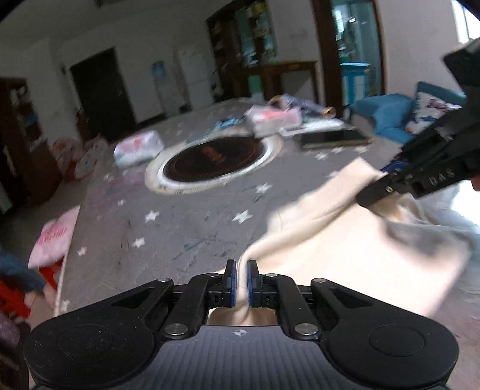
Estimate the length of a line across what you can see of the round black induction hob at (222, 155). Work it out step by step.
Real size ≈ 22.4 cm
Edge pixels: (165, 174), (262, 143)
Size in pixels = √((262 - 165)² + (174 - 143)²) = 102 px
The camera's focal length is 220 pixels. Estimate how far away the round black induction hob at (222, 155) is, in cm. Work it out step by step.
Distance = focal length · real size / size in pixels = 220 · 22.4 / 102 = 48.3 cm
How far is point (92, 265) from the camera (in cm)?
26.7
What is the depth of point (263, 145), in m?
0.472
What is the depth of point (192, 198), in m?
0.352
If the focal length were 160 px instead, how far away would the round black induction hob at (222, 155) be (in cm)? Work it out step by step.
Distance = focal length · real size / size in pixels = 160 · 22.4 / 102 = 35.1 cm
